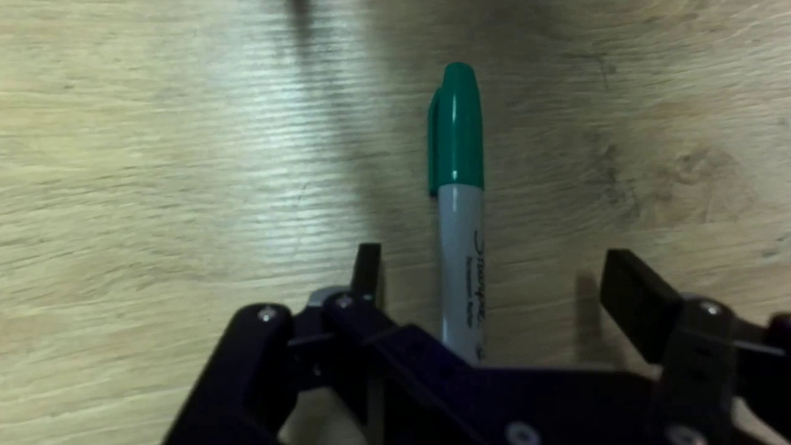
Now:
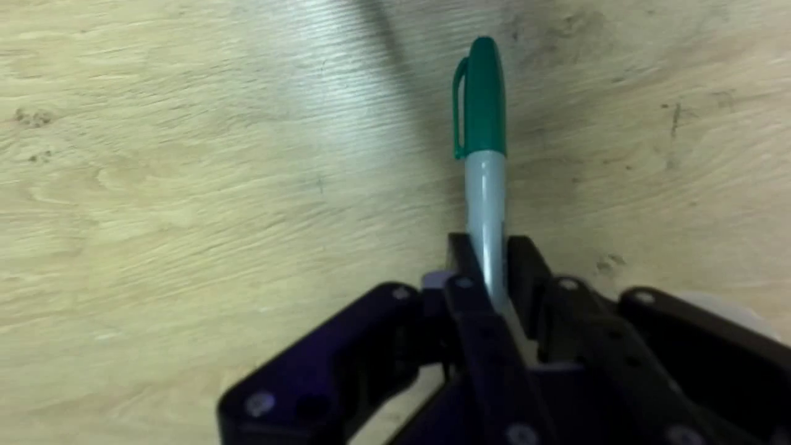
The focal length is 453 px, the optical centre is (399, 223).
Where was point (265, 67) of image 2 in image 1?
[199, 186]
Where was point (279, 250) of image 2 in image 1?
out of view
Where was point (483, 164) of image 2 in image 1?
moved
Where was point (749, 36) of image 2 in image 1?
out of view
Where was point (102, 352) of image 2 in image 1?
out of view
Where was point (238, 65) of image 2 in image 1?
[150, 179]
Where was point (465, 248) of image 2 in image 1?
on the gripper
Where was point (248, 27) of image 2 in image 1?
[181, 120]
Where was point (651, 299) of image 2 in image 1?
on the gripper
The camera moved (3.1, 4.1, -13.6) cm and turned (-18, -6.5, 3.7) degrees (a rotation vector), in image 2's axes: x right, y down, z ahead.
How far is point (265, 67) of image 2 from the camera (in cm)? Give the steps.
Same point in image 1: (199, 186)
Lens distortion: small
Without the rotation = (199, 186) rotated by (18, 6.5, -3.7) degrees = (239, 51)
Shift in x = 239 - 265 = -26 px
Pixels from centre = 239 - 399 = -160 px
Depth = (focal length * move right - pixels from centre * move ahead) / shift = (453 * 3.1 - (-160) * (-13.6)) / (-26) = (1404.3 - 2176) / (-26) = -771.7 / (-26) = 29.7 cm
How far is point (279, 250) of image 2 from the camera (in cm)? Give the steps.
Same point in image 1: out of view, so can't triangulate
Estimated depth ≈ 32.1 cm
